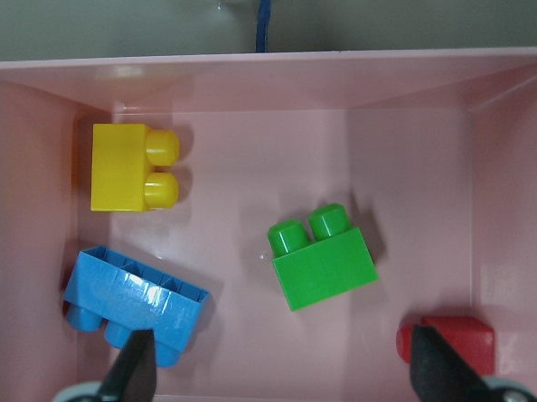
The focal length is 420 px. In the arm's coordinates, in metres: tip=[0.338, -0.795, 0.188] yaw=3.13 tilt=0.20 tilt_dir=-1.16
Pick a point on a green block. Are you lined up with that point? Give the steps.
Green block: at (315, 271)
Going straight down, the gripper lands at: (284, 288)
Gap right in the picture ≈ 0.021 m
Gap up in the picture ≈ 0.012 m
Picture right, in the arm's axes = (cos(yaw), sin(yaw)) = (cos(3.13), sin(3.13)) = (-1.000, 0.012)
Picture up, in the arm's axes = (-sin(yaw), cos(yaw)) = (-0.012, -1.000)
Move = gap right · picture right + gap up · picture up = 0.021 · (-1.000, 0.012) + 0.012 · (-0.012, -1.000) = (-0.021, -0.012) m
Target = tip + move = (0.338, -0.795) + (-0.021, -0.012) = (0.317, -0.807) m
Distance to move = √((-0.021)² + (-0.012)²) = 0.024 m
Lined up (within 0.02 m)? 0.024 ≥ 0.02, so no
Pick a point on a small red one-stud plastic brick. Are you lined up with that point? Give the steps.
Small red one-stud plastic brick: at (469, 336)
Going straight down, the gripper lands at: (284, 288)
Gap right in the picture ≈ 0.123 m
Gap up in the picture ≈ -0.033 m
Picture right, in the arm's axes = (cos(yaw), sin(yaw)) = (cos(3.13), sin(3.13)) = (-1.000, 0.012)
Picture up, in the arm's axes = (-sin(yaw), cos(yaw)) = (-0.012, -1.000)
Move = gap right · picture right + gap up · picture up = 0.123 · (-1.000, 0.012) + (-0.033) · (-0.012, -1.000) = (-0.123, 0.034) m
Target = tip + move = (0.338, -0.795) + (-0.123, 0.034) = (0.215, -0.761) m
Distance to move = √((-0.123)² + 0.034²) = 0.128 m
Lined up (within 0.02 m)? 0.128 ≥ 0.02, so no
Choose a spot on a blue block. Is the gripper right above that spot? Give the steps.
Blue block: at (112, 288)
Going straight down, the gripper lands at: (284, 288)
Gap right in the picture ≈ -0.119 m
Gap up in the picture ≈ 0.001 m
Picture right, in the arm's axes = (cos(yaw), sin(yaw)) = (cos(3.13), sin(3.13)) = (-1.000, 0.012)
Picture up, in the arm's axes = (-sin(yaw), cos(yaw)) = (-0.012, -1.000)
Move = gap right · picture right + gap up · picture up = -0.119 · (-1.000, 0.012) + 0.001 · (-0.012, -1.000) = (0.119, -0.002) m
Target = tip + move = (0.338, -0.795) + (0.119, -0.002) = (0.457, -0.797) m
Distance to move = √(0.119² + (-0.002)²) = 0.119 m
Lined up (within 0.02 m)? 0.119 ≥ 0.02, so no
